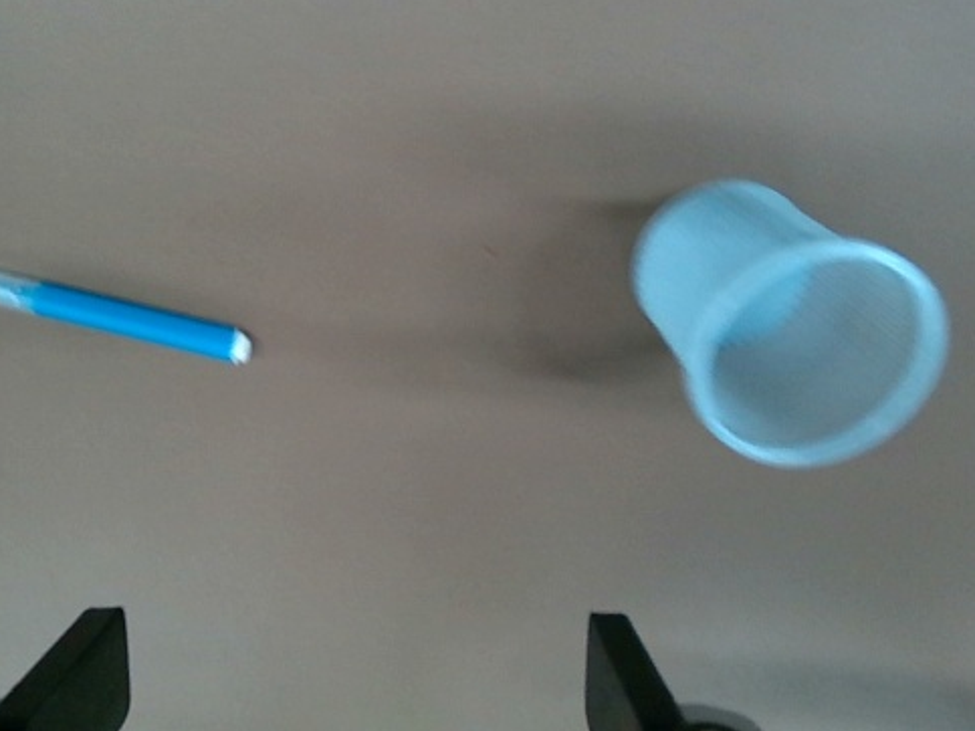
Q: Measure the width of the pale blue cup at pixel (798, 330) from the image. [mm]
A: I'd say 85 millimetres.
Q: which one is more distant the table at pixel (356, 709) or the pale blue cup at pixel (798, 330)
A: The table is further.
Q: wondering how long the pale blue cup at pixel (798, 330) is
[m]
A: 0.129 metres, roughly.
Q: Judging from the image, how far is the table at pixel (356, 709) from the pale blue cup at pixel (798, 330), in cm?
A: roughly 34.8 centimetres
